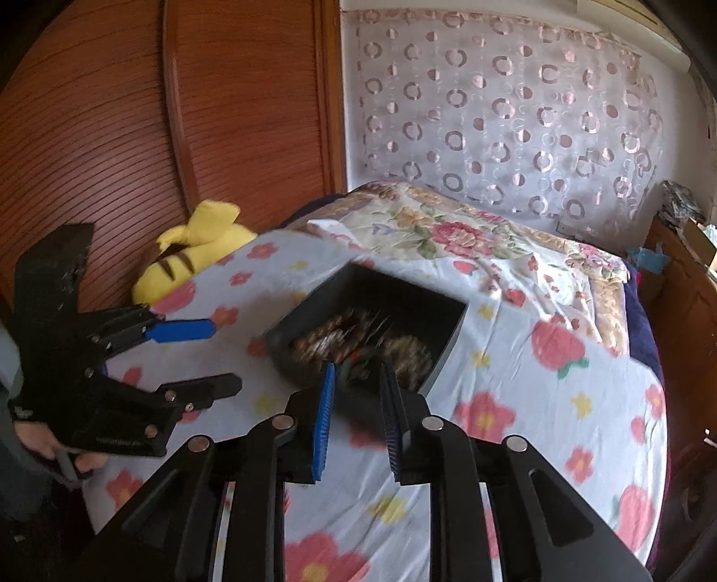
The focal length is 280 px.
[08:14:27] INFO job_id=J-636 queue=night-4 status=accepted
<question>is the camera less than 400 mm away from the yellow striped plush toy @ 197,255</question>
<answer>No.</answer>
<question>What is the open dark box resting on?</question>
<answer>It is resting on a bed covered with a flower-print sheet.</answer>
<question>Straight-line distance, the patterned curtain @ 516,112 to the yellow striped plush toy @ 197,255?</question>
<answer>Measured point to point, the patterned curtain @ 516,112 and the yellow striped plush toy @ 197,255 are 1920 mm apart.</answer>
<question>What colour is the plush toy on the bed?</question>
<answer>The plush toy is yellow with dark stripes.</answer>
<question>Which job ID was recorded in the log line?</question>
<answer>The recorded job ID is J-636.</answer>
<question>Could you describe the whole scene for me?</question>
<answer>This is a bedroom with a bed, a wooden wardrobe-like panel on the left and a curtain with a circle pattern at the back. An open box of assorted items and a plush toy sit on the bed. Black gripper jaws reach in from the bottom, and another black gripper is held by a hand on the left.</answer>
